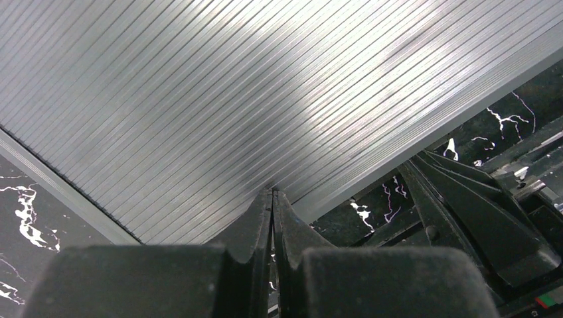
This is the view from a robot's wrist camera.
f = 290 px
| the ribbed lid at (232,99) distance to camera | 19 centimeters |
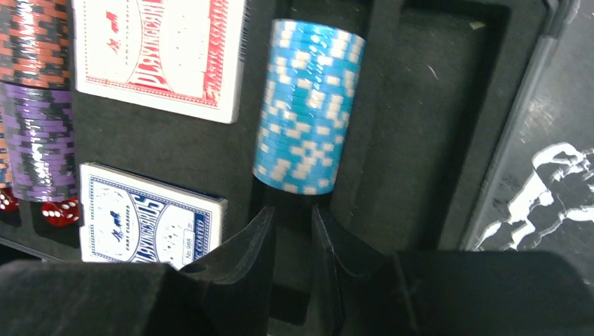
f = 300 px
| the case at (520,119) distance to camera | 12 centimeters |
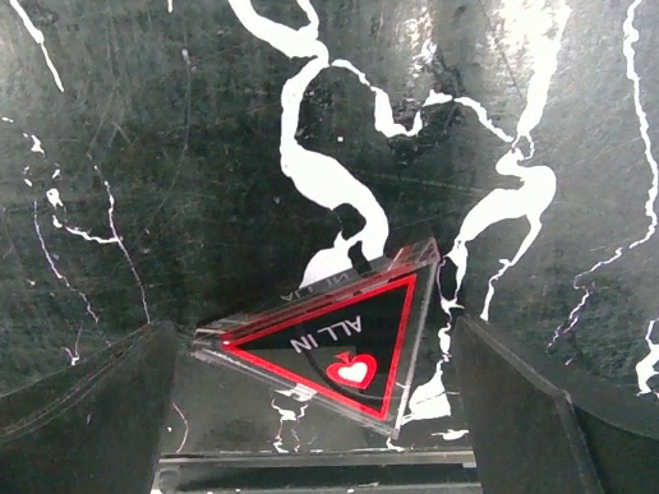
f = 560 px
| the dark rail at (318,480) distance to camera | 21 centimeters |
